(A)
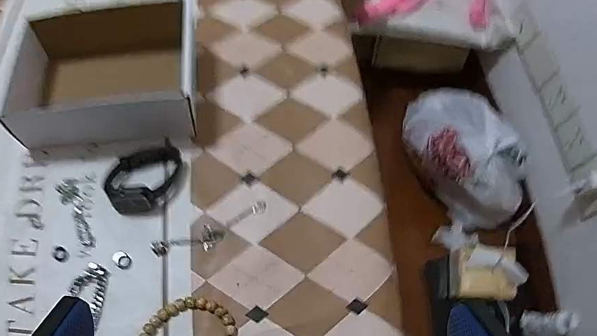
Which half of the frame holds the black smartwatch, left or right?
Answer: left
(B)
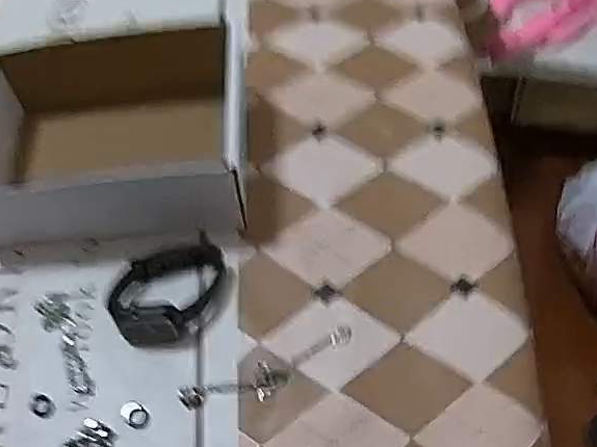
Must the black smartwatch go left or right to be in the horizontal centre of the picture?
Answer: right
